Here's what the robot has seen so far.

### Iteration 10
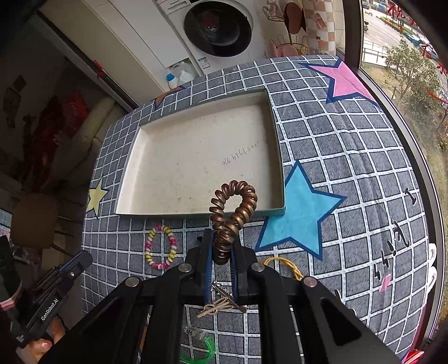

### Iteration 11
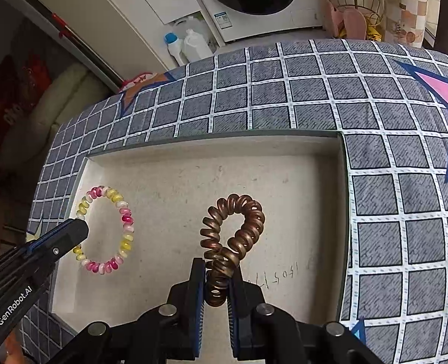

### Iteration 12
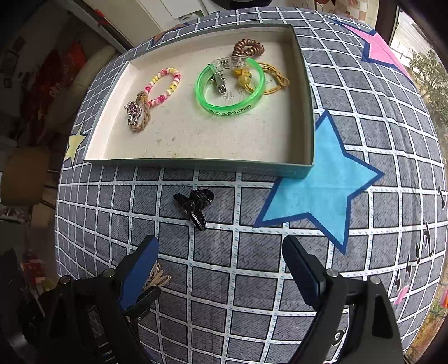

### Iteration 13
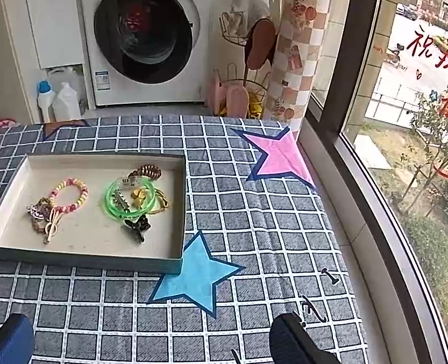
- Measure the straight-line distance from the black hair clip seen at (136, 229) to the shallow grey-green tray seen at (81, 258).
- 9.1 centimeters
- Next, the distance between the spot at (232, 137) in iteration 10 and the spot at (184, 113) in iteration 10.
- 12.1 centimeters
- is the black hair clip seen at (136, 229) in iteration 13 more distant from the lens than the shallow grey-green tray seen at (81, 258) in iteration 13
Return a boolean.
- true
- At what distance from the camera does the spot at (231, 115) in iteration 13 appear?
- 158.3 centimeters
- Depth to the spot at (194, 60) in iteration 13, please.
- 157.8 centimeters
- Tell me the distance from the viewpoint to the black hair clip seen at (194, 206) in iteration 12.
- 14.7 centimeters
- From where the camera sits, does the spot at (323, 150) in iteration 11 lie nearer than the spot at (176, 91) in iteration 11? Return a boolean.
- true
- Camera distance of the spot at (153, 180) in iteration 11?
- 23.6 centimeters
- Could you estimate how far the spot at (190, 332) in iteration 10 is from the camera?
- 17.9 centimeters
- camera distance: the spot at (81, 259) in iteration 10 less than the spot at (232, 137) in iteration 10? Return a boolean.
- true
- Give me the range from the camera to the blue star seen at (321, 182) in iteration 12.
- 13.0 centimeters
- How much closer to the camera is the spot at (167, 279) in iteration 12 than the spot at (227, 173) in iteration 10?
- 9.4 centimeters
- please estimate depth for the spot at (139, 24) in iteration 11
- 85.4 centimeters
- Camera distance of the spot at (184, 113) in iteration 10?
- 31.6 centimeters
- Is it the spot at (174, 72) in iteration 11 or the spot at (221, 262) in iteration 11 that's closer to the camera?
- the spot at (221, 262) in iteration 11
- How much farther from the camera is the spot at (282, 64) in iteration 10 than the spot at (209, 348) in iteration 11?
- 15.5 centimeters
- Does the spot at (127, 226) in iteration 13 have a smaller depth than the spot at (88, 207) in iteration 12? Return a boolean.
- false
